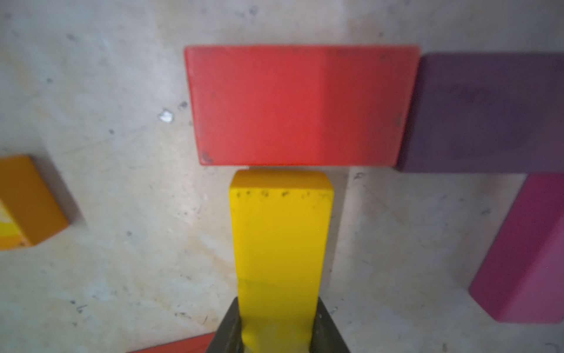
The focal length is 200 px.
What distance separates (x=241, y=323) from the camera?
0.078 m

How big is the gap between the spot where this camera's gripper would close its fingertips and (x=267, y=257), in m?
0.040

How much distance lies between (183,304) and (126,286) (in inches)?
1.08

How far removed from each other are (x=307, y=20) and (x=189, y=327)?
134 millimetres

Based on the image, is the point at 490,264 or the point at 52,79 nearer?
the point at 52,79

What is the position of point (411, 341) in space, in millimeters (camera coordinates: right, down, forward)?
(73, 80, 108)

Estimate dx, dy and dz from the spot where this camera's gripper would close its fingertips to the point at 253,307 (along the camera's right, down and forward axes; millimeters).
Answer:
(-10, -7, -20)

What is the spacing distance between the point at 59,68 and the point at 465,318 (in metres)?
0.193

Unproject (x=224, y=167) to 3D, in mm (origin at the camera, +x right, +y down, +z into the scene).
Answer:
(-20, -6, 72)

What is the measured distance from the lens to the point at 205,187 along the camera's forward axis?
7.5 centimetres

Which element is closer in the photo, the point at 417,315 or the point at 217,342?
the point at 217,342

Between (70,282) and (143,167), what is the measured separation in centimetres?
7.2

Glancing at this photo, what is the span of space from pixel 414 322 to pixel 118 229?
14.7cm

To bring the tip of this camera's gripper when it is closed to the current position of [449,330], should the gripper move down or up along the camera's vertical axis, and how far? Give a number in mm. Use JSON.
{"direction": "down", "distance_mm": 21}

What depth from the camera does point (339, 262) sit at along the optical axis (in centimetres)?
8.8

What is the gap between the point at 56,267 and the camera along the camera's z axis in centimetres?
9.0

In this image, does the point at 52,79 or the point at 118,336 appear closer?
the point at 52,79

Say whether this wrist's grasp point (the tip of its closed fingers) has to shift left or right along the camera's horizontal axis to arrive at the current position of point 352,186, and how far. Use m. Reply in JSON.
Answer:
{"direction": "right", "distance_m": 0.027}

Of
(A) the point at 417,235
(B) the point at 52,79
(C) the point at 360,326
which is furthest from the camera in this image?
(C) the point at 360,326

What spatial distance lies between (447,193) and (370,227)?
1.18 inches

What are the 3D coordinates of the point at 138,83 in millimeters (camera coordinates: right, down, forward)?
(-44, -29, 62)

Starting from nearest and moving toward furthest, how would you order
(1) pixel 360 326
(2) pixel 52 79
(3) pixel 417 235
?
(2) pixel 52 79 < (3) pixel 417 235 < (1) pixel 360 326

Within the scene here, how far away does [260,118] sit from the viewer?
0.173ft

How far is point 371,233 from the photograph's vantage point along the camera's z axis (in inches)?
3.22

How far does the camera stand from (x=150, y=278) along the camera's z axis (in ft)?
0.301

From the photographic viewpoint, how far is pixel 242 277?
0.070 m

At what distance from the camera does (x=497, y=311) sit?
0.082 metres
